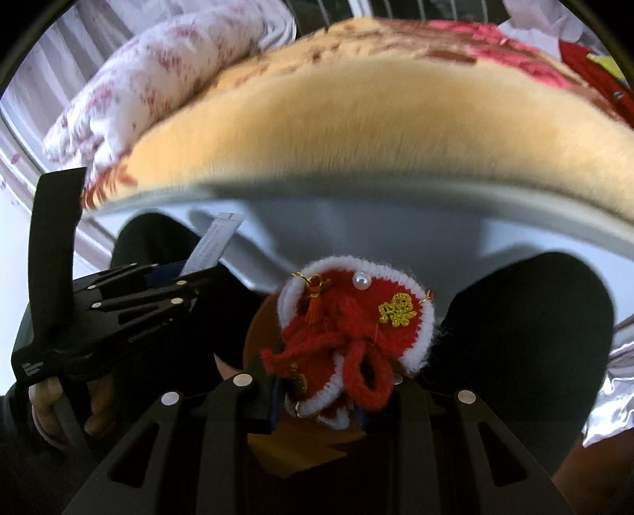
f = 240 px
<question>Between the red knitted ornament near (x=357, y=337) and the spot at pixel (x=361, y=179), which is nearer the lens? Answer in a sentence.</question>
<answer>Weighing the spot at pixel (x=361, y=179) against the red knitted ornament near (x=357, y=337) for camera distance, the nearer is the red knitted ornament near (x=357, y=337).</answer>
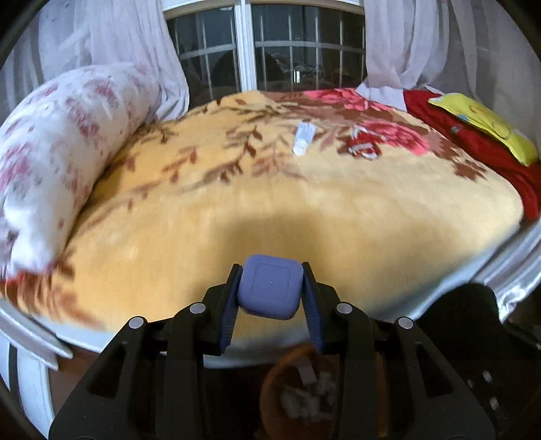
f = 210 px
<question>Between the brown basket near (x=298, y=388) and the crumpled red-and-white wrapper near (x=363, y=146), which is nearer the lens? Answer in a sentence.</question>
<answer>Weighing the crumpled red-and-white wrapper near (x=363, y=146) against the brown basket near (x=298, y=388) for camera distance, the nearer is the crumpled red-and-white wrapper.</answer>
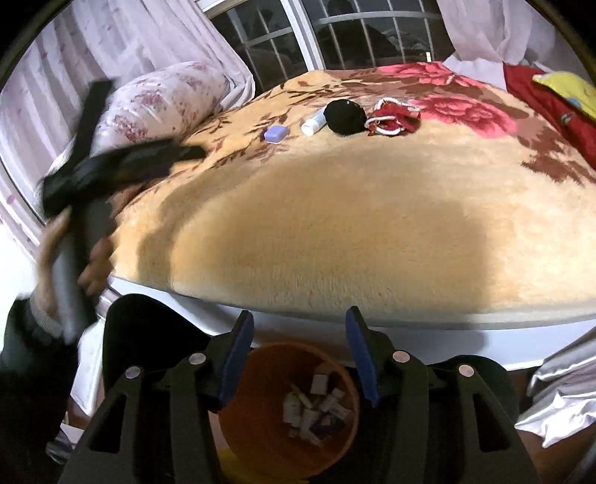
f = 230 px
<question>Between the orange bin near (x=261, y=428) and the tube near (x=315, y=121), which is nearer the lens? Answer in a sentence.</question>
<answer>Weighing the tube near (x=315, y=121) against the orange bin near (x=261, y=428) for camera distance, the nearer is the tube.</answer>
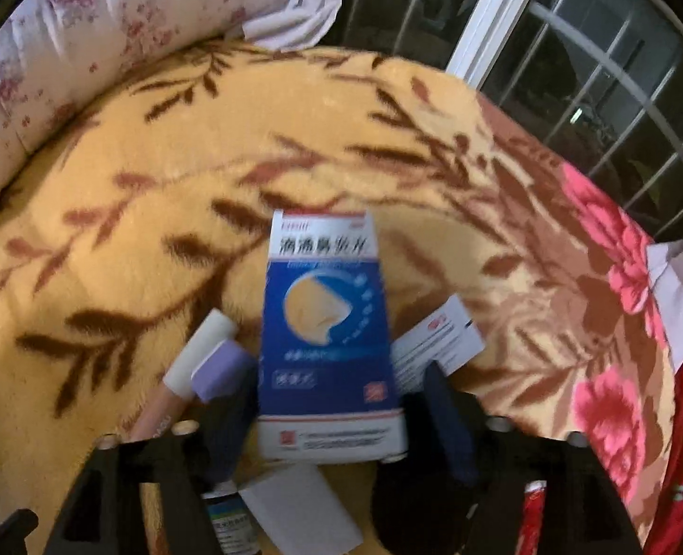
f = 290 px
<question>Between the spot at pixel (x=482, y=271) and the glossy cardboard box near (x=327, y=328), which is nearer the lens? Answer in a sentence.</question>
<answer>Weighing the glossy cardboard box near (x=327, y=328) against the spot at pixel (x=482, y=271) for camera distance, the nearer is the glossy cardboard box near (x=327, y=328).</answer>
